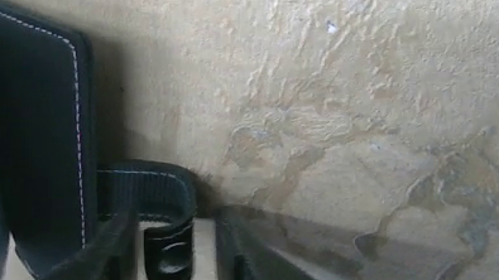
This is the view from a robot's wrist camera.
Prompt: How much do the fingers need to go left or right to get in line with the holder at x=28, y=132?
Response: It comes to 4.7 centimetres left.

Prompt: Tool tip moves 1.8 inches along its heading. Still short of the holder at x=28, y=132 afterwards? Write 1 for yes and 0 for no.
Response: 0

